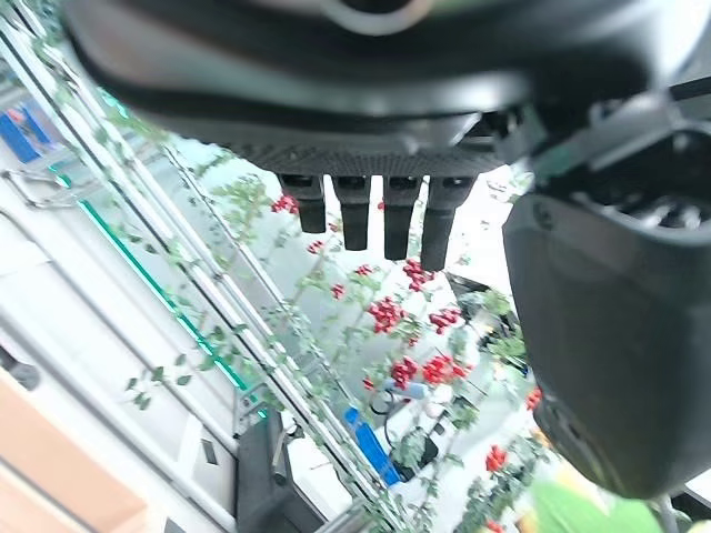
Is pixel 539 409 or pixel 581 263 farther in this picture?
pixel 539 409

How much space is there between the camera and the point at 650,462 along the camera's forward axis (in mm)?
80

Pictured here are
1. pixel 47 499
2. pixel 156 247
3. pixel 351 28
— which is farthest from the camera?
pixel 156 247

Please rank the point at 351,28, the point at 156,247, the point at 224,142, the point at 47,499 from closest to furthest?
1. the point at 351,28
2. the point at 224,142
3. the point at 47,499
4. the point at 156,247

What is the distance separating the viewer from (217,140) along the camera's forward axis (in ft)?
0.203

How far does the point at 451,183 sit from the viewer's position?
0.370ft

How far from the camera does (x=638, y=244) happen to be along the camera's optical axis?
0.178 ft

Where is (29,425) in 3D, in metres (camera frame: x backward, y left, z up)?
(-0.313, 0.321, -0.139)

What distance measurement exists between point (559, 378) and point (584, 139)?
2.05 inches

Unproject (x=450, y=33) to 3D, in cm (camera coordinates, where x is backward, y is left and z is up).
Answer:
(-4.4, -1.0, 3.1)

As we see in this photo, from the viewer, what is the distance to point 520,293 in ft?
0.260

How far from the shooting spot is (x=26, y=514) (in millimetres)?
314

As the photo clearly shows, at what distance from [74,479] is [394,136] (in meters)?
0.464

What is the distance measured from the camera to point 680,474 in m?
0.078

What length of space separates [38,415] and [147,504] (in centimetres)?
14.6

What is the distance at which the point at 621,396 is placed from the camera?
0.229 ft

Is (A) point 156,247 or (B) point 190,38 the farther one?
(A) point 156,247

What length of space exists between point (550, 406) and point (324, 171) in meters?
0.084

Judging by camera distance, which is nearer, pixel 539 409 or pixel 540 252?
pixel 540 252

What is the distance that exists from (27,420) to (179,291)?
0.942ft

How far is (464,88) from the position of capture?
0.051 m

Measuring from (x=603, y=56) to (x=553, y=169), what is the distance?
0.019 metres

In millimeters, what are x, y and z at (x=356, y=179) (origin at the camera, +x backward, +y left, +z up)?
(-120, 5, 35)
